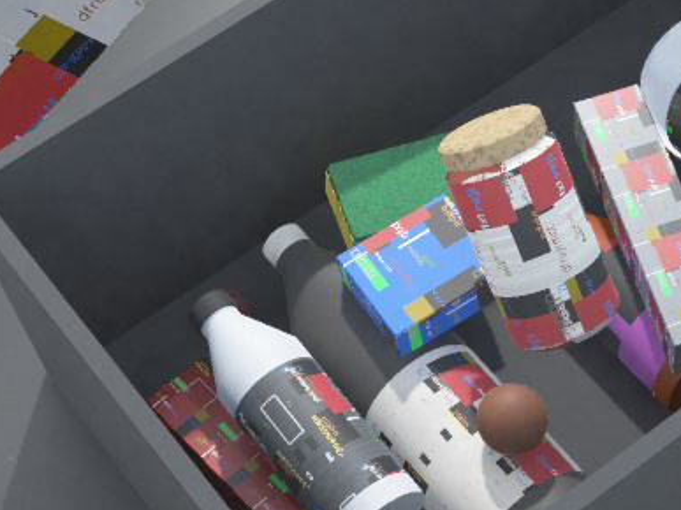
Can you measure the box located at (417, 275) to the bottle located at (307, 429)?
Approximately 0.12 m.
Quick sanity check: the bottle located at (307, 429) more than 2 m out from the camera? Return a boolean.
False
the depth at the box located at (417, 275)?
Approximately 1.21 m.
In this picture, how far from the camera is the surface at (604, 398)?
Approximately 1.27 m.
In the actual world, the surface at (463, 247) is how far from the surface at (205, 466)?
Approximately 0.22 m.
